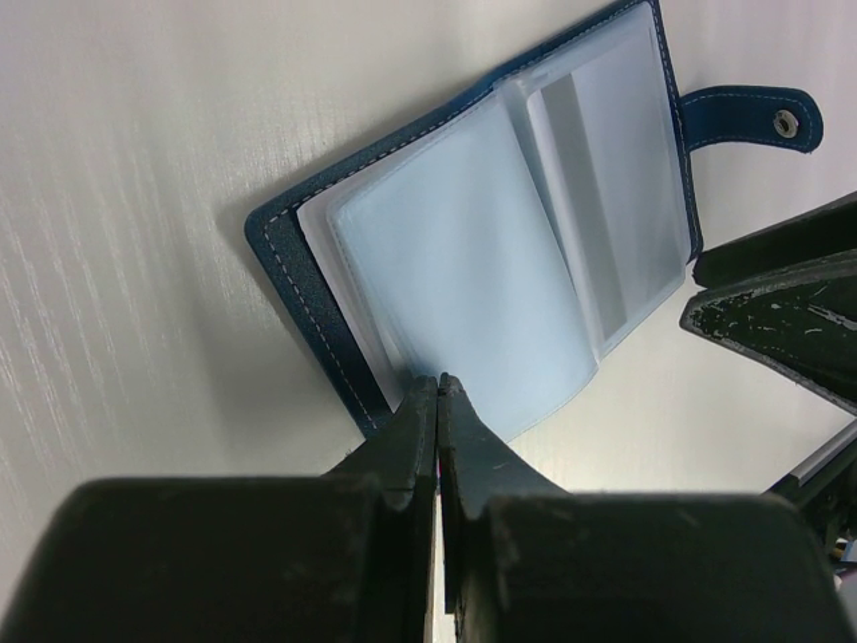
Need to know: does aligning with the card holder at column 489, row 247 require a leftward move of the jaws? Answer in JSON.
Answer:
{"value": false}
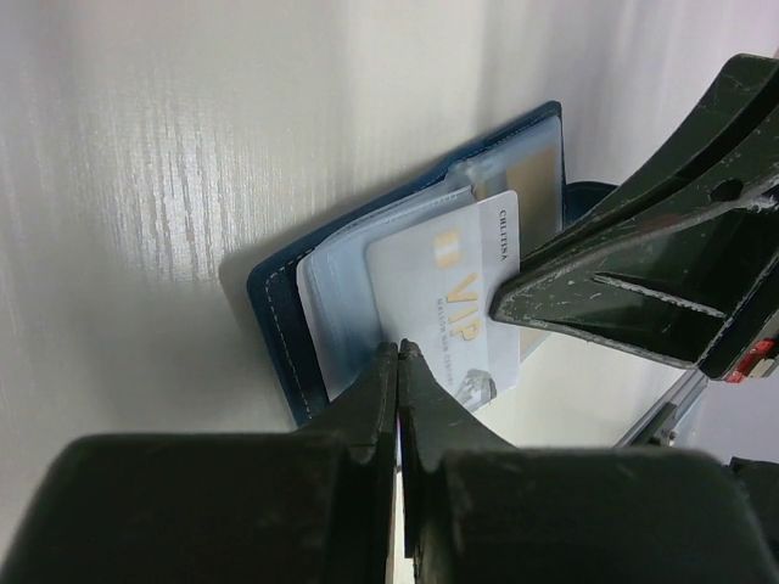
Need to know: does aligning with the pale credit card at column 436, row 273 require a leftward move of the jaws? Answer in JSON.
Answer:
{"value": false}
